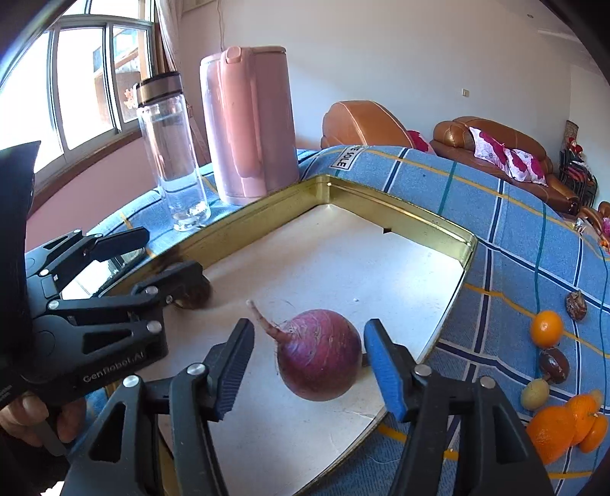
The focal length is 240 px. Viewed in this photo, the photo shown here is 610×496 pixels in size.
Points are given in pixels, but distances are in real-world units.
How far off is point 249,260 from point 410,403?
195 millimetres

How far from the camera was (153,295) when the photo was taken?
0.320 feet

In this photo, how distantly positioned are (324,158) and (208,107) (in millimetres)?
204

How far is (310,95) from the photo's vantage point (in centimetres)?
183.5

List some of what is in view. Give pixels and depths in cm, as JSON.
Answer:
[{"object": "purple turnip", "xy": [320, 353], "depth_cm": 10.6}]

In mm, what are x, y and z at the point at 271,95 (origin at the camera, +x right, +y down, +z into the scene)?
(-45, -208, 235)

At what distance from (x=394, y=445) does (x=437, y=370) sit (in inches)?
2.49

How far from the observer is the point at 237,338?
9.5 centimetres

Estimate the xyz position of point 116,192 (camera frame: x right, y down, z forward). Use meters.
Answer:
(-1.183, -0.436, 1.043)

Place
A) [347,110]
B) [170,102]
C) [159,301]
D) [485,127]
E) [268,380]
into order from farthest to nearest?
1. [485,127]
2. [347,110]
3. [170,102]
4. [268,380]
5. [159,301]

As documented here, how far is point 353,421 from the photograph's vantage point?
115 millimetres

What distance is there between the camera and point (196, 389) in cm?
6.3

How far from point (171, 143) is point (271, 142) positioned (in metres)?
0.130

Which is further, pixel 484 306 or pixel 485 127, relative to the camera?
pixel 485 127

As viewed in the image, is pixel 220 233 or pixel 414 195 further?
pixel 414 195

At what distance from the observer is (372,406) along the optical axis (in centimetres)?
12.0

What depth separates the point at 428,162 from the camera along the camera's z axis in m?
0.281

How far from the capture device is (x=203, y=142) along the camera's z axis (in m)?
1.863
